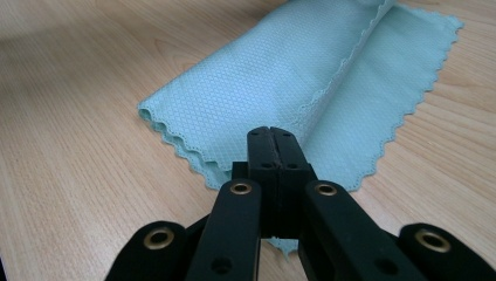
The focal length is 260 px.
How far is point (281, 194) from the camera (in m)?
0.079
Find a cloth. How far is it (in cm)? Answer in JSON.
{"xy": [324, 74], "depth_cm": 17.8}
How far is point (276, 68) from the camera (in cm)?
17.7
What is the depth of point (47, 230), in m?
0.120
